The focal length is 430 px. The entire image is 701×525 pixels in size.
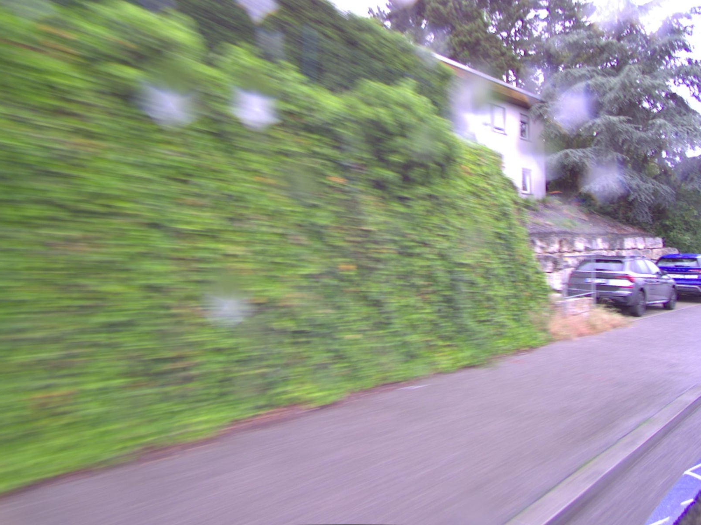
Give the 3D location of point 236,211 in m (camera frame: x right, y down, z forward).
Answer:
(-1.12, -0.49, 4.29)

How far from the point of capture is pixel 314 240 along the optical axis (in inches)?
192

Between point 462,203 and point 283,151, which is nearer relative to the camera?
point 283,151

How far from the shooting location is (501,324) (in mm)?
6773

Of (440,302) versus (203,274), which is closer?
(203,274)

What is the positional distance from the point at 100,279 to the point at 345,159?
306 centimetres

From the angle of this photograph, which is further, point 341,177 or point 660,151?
point 660,151

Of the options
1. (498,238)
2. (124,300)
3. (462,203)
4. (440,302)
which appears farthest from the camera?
(498,238)

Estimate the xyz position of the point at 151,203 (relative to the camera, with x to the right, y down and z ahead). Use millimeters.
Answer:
(-1700, -486, 3719)

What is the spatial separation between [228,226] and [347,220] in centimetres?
156

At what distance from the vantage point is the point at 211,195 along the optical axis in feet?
13.6

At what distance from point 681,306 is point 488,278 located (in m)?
10.2

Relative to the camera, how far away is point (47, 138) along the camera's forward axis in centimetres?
333

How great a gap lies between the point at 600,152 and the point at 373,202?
17083mm

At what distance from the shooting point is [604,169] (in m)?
19.1

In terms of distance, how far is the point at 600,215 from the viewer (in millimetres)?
19709

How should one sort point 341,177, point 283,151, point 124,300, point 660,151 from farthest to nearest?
point 660,151
point 341,177
point 283,151
point 124,300

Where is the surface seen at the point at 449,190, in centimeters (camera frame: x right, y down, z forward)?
(151, -105, 660)

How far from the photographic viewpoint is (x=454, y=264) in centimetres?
626

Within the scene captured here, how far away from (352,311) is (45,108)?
3.33 meters

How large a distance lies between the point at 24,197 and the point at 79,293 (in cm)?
76

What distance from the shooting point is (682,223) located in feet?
63.7

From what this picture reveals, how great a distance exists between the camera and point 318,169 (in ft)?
17.1
